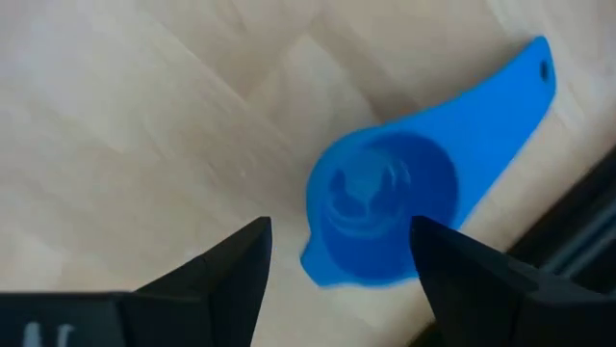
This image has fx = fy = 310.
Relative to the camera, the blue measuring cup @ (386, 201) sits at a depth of 14 centimetres.
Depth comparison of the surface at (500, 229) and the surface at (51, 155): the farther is the surface at (500, 229).
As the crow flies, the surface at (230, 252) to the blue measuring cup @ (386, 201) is 8 centimetres.
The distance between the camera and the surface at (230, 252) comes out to 8 centimetres.
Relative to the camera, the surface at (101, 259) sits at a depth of 13 centimetres.
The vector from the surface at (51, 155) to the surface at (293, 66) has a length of 10 centimetres.
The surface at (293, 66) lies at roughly 12 centimetres from the camera.
